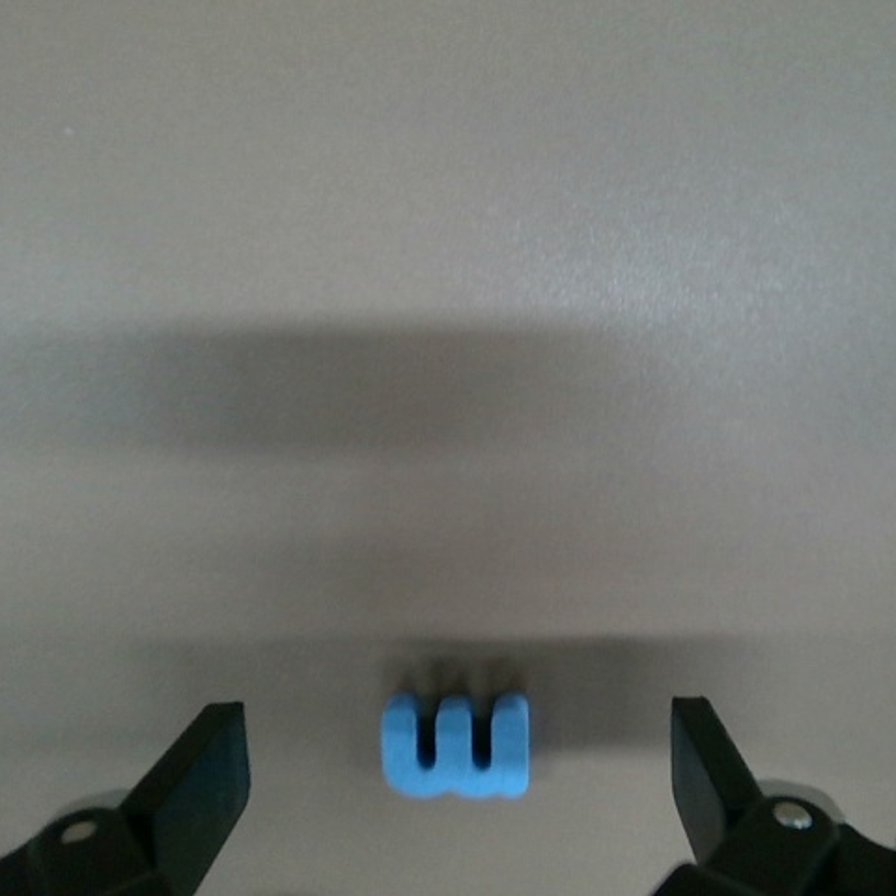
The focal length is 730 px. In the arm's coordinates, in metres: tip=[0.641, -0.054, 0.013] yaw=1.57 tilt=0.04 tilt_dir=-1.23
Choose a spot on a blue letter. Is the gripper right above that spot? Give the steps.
Blue letter: at (450, 745)
Spot straight below the gripper: (465, 678)
Offset right in the image ≈ -0.003 m
Offset up in the image ≈ -0.014 m
Image right, in the arm's axes = (cos(yaw), sin(yaw)) = (cos(1.57), sin(1.57)) = (0.001, 1.000)
Image up, in the arm's axes = (-sin(yaw), cos(yaw)) = (-1.000, 0.001)
Move = offset right · image right + offset up · image up = -0.003 · (0.001, 1.000) + (-0.014) · (-1.000, 0.001) = (0.014, -0.003) m
Goal = tip + move = (0.641, -0.054) + (0.014, -0.003) = (0.655, -0.057) m
Length of the move = √(0.014² + (-0.003)²) = 0.014 m
Lined up (within 0.02 m)? 0.014 < 0.02, so yes
